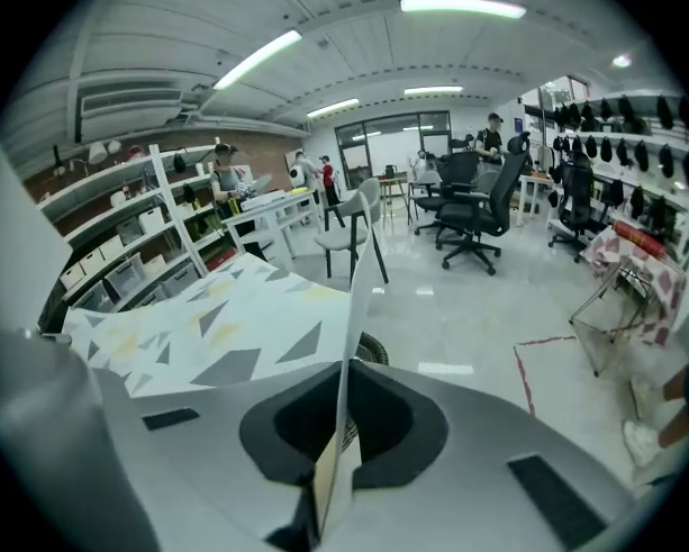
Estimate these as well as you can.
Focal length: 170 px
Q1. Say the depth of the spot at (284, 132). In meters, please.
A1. 3.294 meters.

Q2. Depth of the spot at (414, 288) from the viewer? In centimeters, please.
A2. 117.6 centimeters.

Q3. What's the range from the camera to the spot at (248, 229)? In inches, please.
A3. 62.1 inches.

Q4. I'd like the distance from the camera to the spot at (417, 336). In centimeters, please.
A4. 85.4 centimeters.

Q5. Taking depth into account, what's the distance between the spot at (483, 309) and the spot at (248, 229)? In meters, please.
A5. 2.082 meters.

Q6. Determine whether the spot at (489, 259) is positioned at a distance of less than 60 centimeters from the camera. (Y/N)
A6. N.

